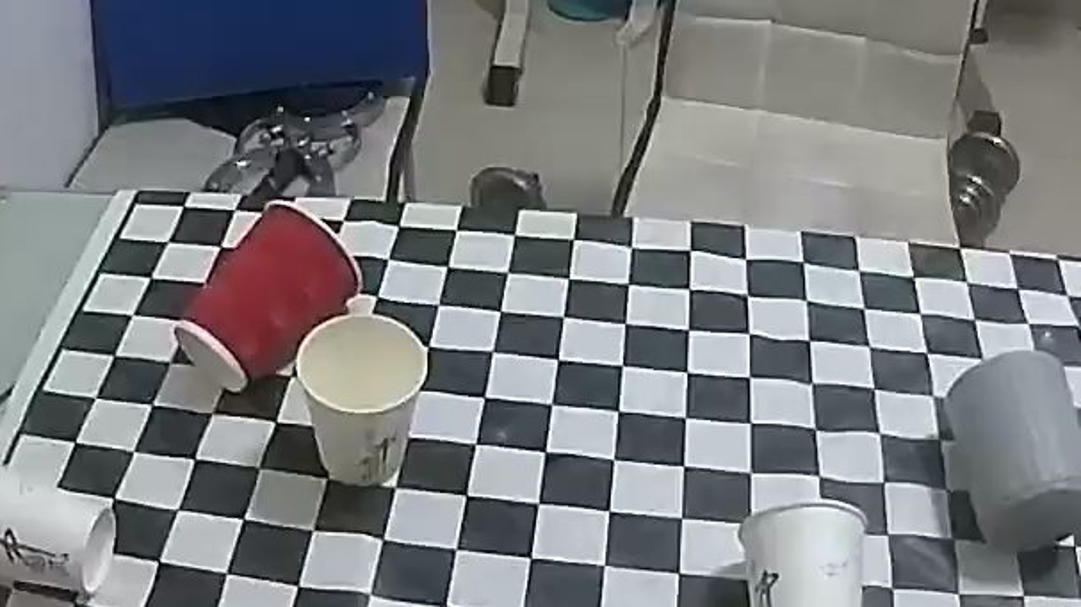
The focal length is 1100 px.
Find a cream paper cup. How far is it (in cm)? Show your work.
Pixel: (360, 397)
Endpoints: (329, 479), (374, 314)
Size in pixels = √((374 − 329)² + (479 − 314)²) = 171 px
True size ≈ 11.0 cm
Depth = focal length × true size / size in pixels = 1100 × 11.0 / 171 = 70.8 cm
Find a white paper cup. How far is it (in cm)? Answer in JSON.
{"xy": [802, 593], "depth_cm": 58.2}
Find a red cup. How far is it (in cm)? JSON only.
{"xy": [268, 291], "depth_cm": 72.7}
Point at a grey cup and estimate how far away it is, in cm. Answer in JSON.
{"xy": [1019, 451], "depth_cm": 62.9}
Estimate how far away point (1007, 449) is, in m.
0.636
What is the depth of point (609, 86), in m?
2.291
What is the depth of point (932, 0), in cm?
133.4
